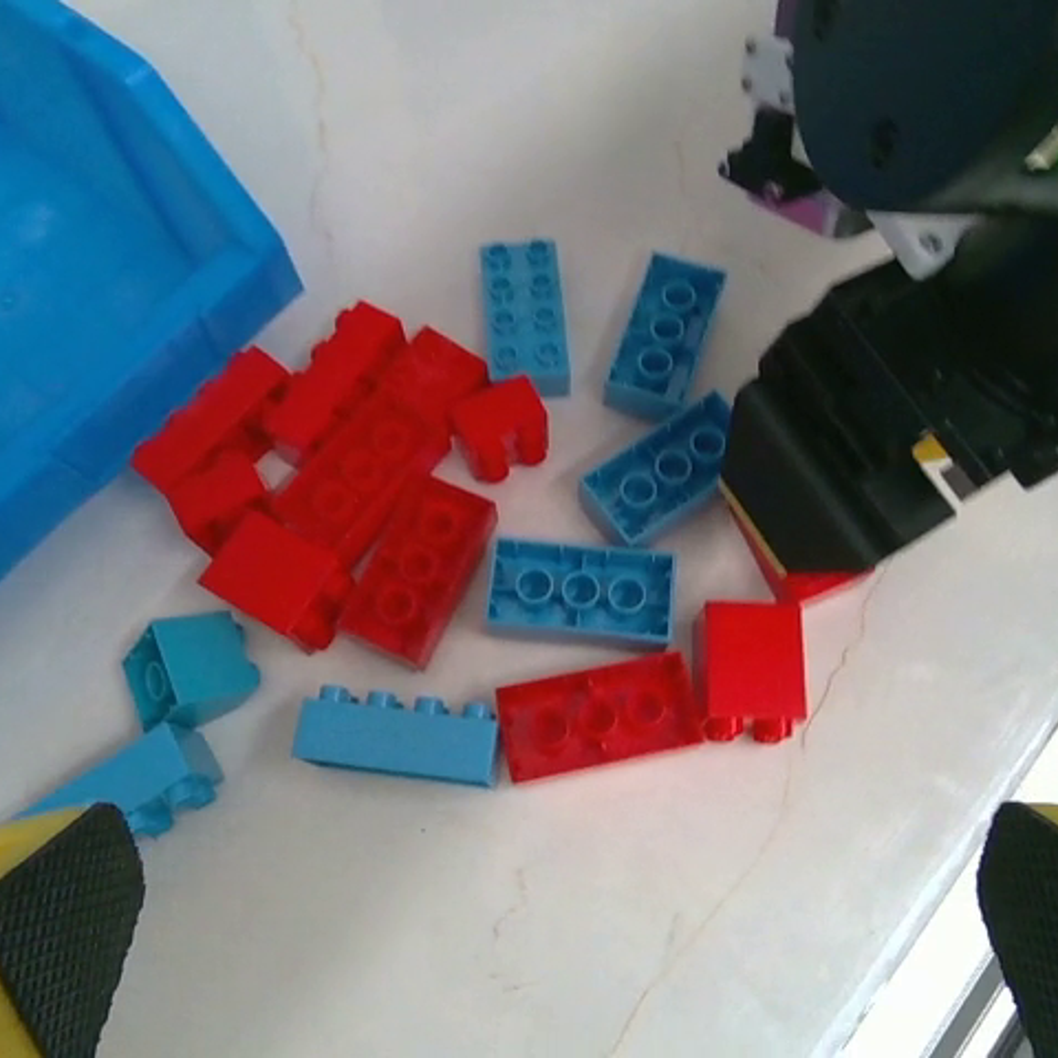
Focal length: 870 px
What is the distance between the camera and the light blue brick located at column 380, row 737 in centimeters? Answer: 27.4
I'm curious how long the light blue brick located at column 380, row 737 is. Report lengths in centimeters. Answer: 6.3
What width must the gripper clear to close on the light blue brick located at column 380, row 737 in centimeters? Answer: 2.3
